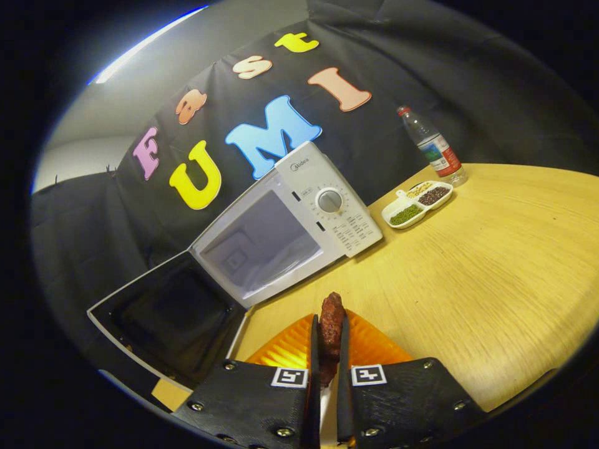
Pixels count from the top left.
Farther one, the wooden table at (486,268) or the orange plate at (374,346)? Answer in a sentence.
Out of the wooden table at (486,268) and the orange plate at (374,346), the one further from the camera is the wooden table.
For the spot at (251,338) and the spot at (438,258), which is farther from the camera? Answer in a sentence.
In this photo, of the spot at (251,338) and the spot at (438,258), the more distant one is the spot at (251,338).
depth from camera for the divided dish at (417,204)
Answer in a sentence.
The divided dish at (417,204) has a depth from the camera of 373 millimeters.
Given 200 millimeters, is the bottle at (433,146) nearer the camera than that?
Nope.
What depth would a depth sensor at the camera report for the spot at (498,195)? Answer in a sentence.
As far as I can tell, the spot at (498,195) is 202 millimeters from the camera.
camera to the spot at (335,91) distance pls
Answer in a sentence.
The spot at (335,91) lies at roughly 686 millimeters from the camera.
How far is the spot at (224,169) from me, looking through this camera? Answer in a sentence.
The photo places the spot at (224,169) at a depth of 848 millimeters.
